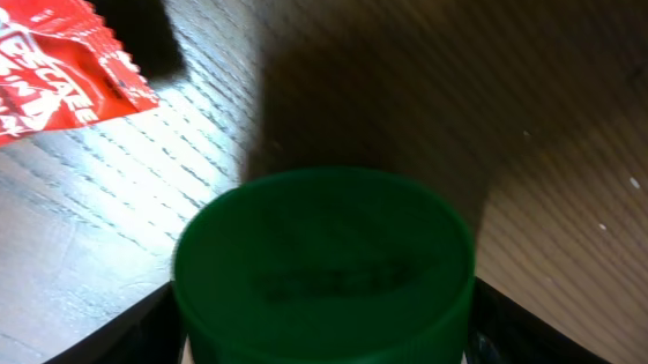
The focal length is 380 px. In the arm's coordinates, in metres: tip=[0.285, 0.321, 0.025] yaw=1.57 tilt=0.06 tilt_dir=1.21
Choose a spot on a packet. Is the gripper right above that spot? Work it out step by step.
Packet: at (46, 78)
Spot straight below the gripper: (311, 232)
Gap right in the picture ≈ -0.062 m
Gap up in the picture ≈ 0.055 m
Picture right, in the arm's axes = (cos(yaw), sin(yaw)) = (cos(1.57), sin(1.57)) = (0.001, 1.000)
Picture up, in the arm's axes = (-sin(yaw), cos(yaw)) = (-1.000, 0.001)
Move = gap right × picture right + gap up × picture up = -0.062 × (0.001, 1.000) + 0.055 × (-1.000, 0.001) = (-0.055, -0.062) m
Target = tip + move = (0.285, 0.321) + (-0.055, -0.062) = (0.230, 0.259) m
Length of the move = √((-0.055)² + (-0.062)²) = 0.083 m
Lined up (within 0.02 m)? 0.083 ≥ 0.02, so no
